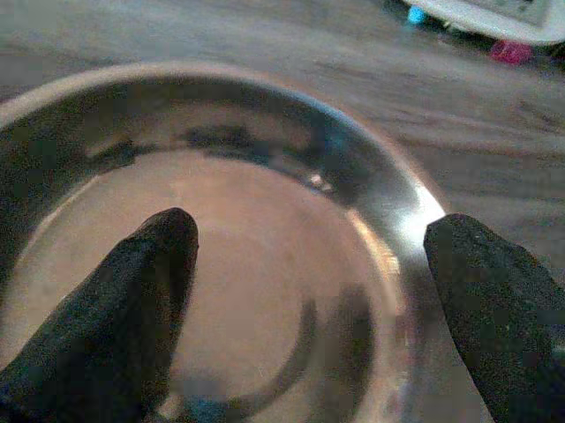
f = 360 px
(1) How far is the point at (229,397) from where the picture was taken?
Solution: 0.100 m
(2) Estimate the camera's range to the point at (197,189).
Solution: 0.138 m
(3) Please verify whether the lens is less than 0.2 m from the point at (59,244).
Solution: yes
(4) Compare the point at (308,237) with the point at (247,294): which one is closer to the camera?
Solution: the point at (247,294)
